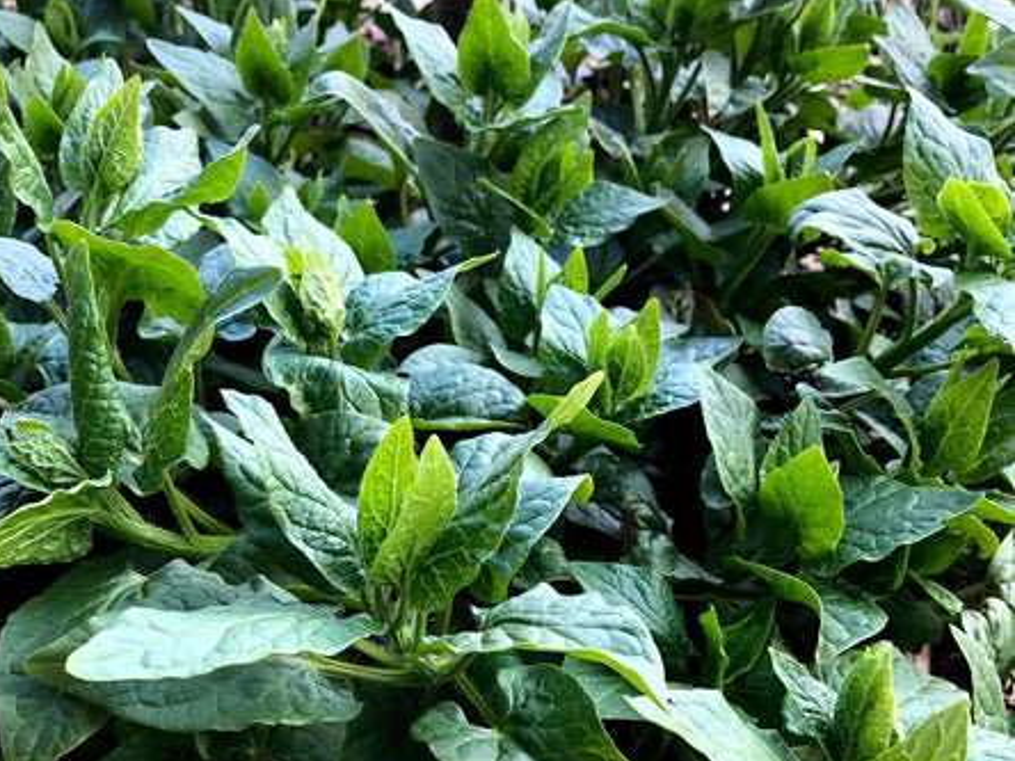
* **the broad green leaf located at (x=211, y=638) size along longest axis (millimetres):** 74
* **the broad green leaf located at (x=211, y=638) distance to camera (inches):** 19
